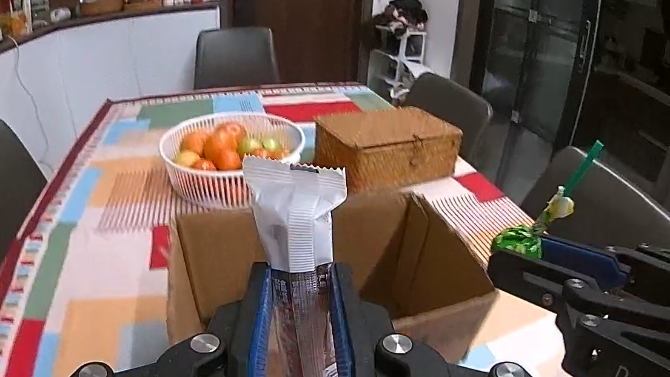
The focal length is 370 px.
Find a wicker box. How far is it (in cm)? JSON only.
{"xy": [390, 148], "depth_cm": 60.0}
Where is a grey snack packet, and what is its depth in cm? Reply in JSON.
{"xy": [296, 197], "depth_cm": 12.1}
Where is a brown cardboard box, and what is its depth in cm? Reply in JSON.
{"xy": [407, 258], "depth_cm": 37.6}
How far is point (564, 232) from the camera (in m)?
0.571
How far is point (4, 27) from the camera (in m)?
1.220
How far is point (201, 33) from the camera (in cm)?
163.7
